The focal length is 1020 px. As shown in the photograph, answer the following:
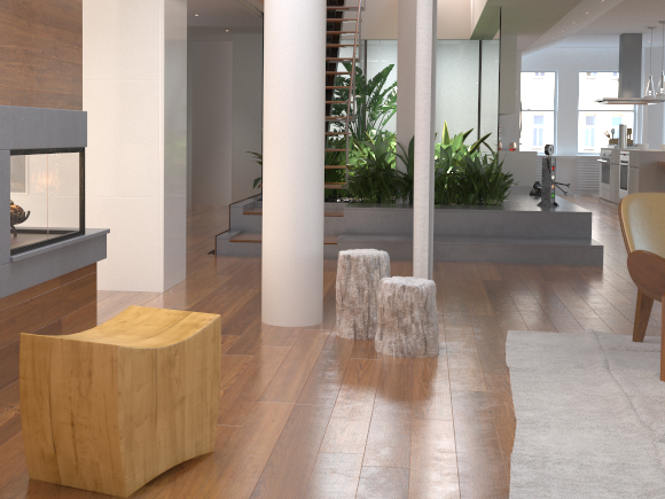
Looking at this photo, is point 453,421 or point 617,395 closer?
point 453,421

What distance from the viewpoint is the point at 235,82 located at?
13.7m

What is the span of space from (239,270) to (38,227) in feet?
10.7

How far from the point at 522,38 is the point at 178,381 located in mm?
11015

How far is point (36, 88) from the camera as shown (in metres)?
4.16

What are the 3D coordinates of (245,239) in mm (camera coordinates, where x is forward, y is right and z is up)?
(8367, -715, 86)

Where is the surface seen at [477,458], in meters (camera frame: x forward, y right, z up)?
(3.22, 0.45, -0.65)

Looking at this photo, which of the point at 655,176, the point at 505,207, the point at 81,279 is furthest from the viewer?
the point at 655,176

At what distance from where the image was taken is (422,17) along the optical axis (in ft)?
17.2

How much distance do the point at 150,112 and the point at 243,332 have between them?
1815 mm

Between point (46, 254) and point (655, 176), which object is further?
point (655, 176)

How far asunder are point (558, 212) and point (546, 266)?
2.93 ft

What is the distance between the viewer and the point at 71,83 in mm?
4579

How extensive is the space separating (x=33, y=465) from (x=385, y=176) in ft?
21.9

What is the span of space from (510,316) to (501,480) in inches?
109

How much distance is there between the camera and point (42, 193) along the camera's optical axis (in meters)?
4.29

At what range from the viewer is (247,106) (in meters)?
13.7

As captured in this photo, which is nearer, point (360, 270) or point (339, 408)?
point (339, 408)

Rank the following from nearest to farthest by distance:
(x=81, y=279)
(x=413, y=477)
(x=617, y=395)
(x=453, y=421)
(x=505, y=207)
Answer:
(x=413, y=477) < (x=453, y=421) < (x=617, y=395) < (x=81, y=279) < (x=505, y=207)

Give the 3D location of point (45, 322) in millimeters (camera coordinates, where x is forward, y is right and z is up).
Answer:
(4368, -1239, -316)

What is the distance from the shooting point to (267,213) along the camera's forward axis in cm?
531

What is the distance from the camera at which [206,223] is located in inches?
444

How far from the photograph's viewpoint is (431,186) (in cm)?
542
